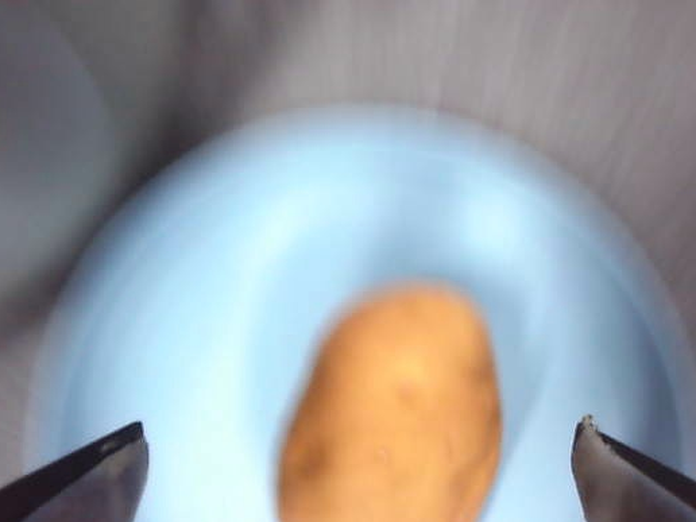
### Left or right: which way does the plate at pixel <189, 337> travel to reach the potato in this shot?
right

### Which direction in the image, down or up, should the potato be moved toward the plate at pixel <189, 337>?
up

